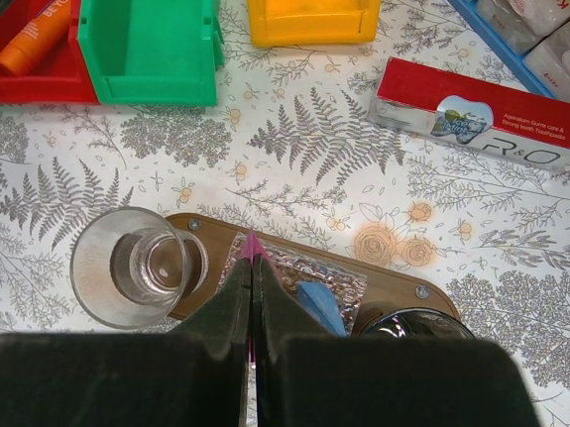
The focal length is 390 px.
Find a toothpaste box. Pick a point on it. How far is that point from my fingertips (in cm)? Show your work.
Where the fingertips would meet: at (253, 268), depth: about 14.9 cm
Toothpaste box: at (498, 120), depth: about 33.5 cm
Forward = object depth - fingertip depth = 33.5 - 14.9 = 18.6 cm
Right of the fingertips: about 21.1 cm
Down from the fingertips: about -10.4 cm
Straight-line distance = sqrt(forward^2 + right^2 + down^2) = sqrt(18.6^2 + 21.1^2 + (-10.4)^2) = 30.0 cm
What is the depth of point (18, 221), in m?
0.418
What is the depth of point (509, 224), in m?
0.370
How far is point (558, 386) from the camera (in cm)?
35.3
